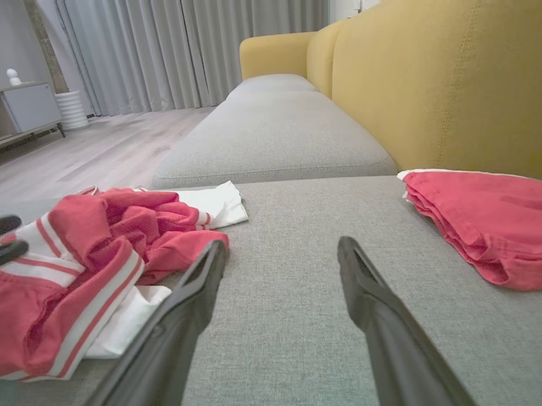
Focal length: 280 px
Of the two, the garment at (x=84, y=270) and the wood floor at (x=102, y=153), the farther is the wood floor.
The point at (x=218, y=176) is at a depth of 0.60 meters.
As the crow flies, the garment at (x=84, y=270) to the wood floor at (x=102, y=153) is 2.22 meters.
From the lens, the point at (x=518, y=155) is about 0.50 meters away.
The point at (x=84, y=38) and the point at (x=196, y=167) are 3.75 meters apart.
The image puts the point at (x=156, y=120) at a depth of 3.04 meters.
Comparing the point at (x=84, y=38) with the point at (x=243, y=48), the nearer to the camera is the point at (x=243, y=48).
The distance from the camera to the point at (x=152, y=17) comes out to 3.19 meters.
